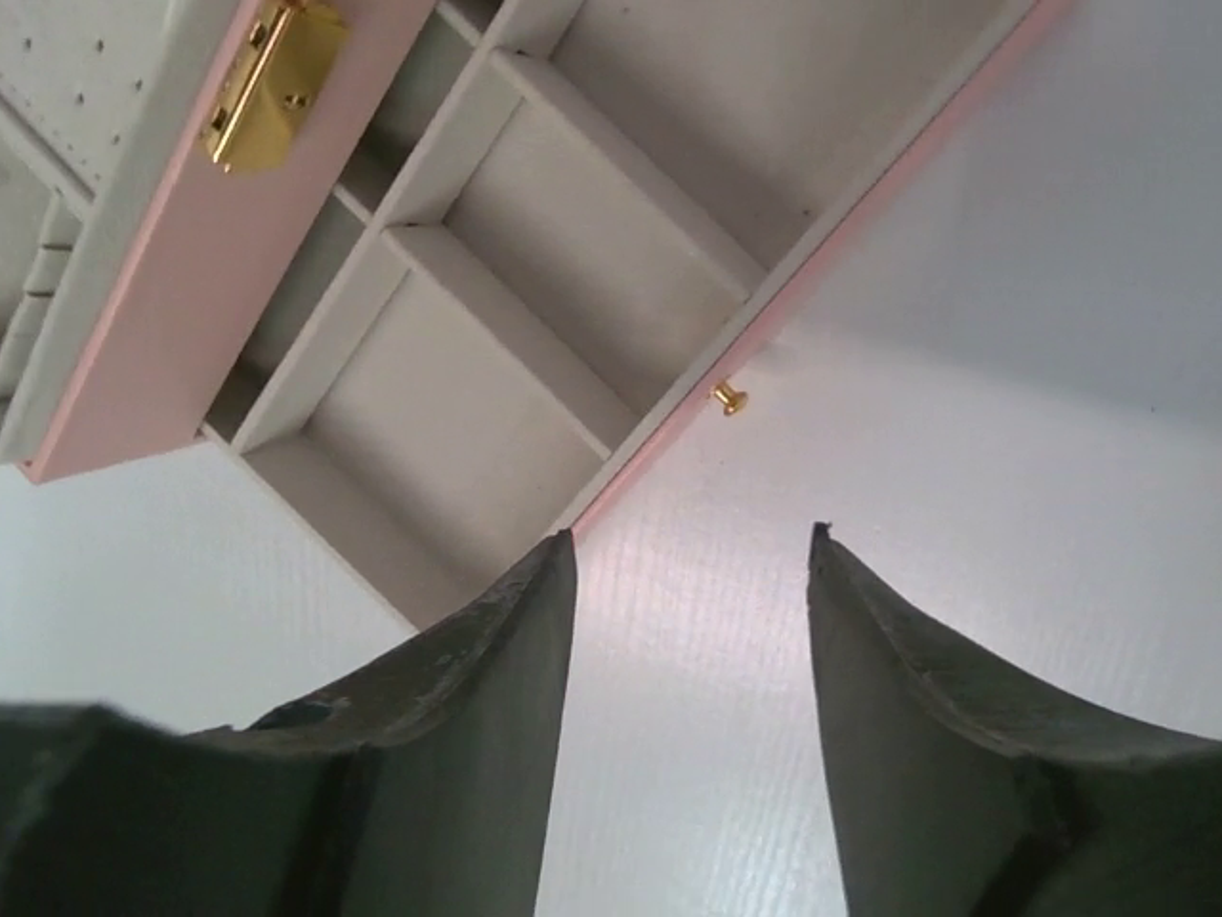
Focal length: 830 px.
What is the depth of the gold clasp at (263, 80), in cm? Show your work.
True size ≈ 1.6 cm
Edge pixels: (234, 65), (312, 105)
Size in the image = √((312 - 234)² + (105 - 65)²) = 88 px
Distance = focal length × true size / size in the image = 830 × 1.6 / 88 = 15.1 cm
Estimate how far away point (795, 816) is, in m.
0.23
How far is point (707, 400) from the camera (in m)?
0.21
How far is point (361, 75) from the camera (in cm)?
17.3
